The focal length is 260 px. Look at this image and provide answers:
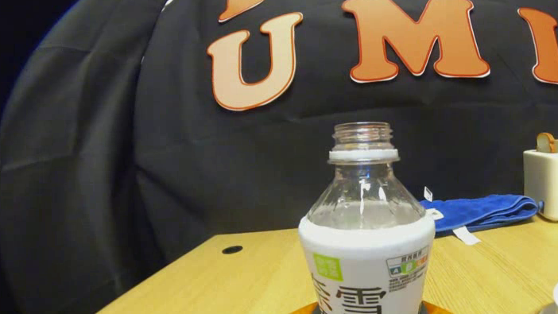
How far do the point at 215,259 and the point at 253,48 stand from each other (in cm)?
64.9

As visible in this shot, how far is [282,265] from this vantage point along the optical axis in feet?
1.48

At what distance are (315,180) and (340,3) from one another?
58.8 cm

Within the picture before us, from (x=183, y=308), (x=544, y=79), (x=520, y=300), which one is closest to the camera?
(x=520, y=300)

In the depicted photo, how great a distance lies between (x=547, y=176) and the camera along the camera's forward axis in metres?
0.31

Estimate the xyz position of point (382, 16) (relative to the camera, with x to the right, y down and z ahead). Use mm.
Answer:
(228, -445, 552)

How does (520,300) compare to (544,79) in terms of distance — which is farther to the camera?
(544,79)

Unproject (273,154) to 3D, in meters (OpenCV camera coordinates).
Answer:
(-0.017, -0.008, 0.691)

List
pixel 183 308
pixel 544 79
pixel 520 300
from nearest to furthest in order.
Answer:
pixel 520 300
pixel 183 308
pixel 544 79

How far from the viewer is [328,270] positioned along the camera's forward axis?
8.3 centimetres

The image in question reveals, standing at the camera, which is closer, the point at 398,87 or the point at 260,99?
the point at 398,87

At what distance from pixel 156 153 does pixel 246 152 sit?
0.36 metres

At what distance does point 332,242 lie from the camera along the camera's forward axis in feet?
0.26

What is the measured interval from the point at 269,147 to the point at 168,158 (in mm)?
369

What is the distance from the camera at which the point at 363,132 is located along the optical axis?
0.09 m

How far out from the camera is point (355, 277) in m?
0.08

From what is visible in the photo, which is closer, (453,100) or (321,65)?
(453,100)

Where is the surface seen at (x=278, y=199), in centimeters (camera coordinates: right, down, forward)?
(-0.3, 13.2, 70.6)

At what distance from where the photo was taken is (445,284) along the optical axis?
0.24 meters

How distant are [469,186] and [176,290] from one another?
29.53 inches

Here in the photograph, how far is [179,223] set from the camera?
814mm

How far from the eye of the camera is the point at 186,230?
0.81m

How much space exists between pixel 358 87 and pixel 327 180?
0.936 feet
